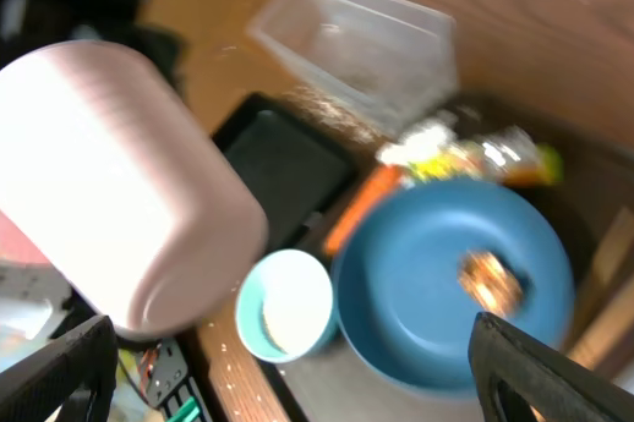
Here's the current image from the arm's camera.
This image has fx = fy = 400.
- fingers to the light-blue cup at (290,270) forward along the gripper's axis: 31.8 cm
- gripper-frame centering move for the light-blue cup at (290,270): left 0.8 cm, then down 19.3 cm
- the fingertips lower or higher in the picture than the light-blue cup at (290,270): lower
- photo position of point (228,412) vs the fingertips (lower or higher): lower
